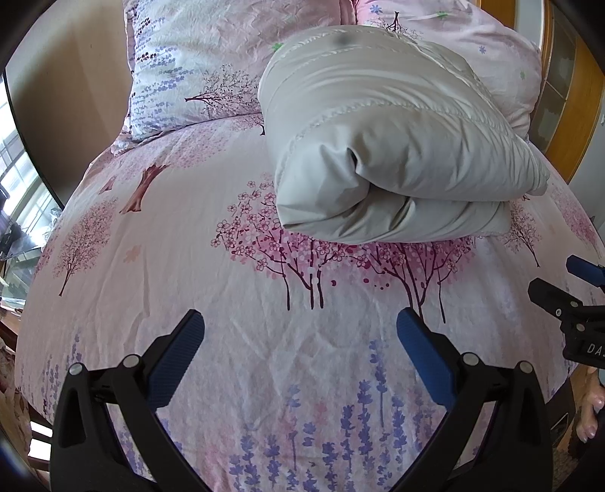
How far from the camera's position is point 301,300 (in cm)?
15.8

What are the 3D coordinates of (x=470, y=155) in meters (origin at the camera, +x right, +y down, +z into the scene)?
(0.086, -0.047, 0.088)

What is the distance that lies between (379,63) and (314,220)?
4.45 inches

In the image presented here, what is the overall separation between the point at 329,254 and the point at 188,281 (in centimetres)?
11.5

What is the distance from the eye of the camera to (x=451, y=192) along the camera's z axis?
10.3 centimetres

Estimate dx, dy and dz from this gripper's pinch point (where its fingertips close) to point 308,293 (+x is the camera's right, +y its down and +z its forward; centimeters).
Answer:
(0.5, -0.2, 3.0)

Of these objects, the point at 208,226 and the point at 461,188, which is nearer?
the point at 461,188

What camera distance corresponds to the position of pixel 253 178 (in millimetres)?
241

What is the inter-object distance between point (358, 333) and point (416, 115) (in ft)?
0.434

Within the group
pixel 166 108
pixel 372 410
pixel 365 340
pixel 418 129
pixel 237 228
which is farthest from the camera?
pixel 166 108

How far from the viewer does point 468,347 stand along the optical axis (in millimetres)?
127

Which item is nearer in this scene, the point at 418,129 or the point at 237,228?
the point at 418,129

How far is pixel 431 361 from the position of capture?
0.225 feet

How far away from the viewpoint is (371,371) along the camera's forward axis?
0.126 metres

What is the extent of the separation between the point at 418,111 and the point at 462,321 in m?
0.149

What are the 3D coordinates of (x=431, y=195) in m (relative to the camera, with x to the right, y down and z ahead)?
(0.068, -0.027, 0.106)

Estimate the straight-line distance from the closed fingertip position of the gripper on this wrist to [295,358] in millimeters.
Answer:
36

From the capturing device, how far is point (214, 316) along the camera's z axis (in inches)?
5.95

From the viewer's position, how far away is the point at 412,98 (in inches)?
3.50

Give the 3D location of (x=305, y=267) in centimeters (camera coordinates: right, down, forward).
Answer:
(0.3, 1.6, 17.3)

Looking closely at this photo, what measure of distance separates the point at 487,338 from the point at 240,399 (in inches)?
7.36

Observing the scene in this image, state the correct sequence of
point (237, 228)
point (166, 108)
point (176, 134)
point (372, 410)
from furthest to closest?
point (176, 134)
point (166, 108)
point (237, 228)
point (372, 410)

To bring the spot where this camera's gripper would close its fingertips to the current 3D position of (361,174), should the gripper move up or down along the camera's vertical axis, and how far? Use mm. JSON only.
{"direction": "up", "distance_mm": 64}

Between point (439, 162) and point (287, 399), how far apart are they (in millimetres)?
152

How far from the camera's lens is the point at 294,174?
0.335 ft

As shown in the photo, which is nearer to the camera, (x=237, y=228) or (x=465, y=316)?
(x=465, y=316)

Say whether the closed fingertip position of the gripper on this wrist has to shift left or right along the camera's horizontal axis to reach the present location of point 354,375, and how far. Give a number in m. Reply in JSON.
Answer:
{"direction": "right", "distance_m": 0.033}
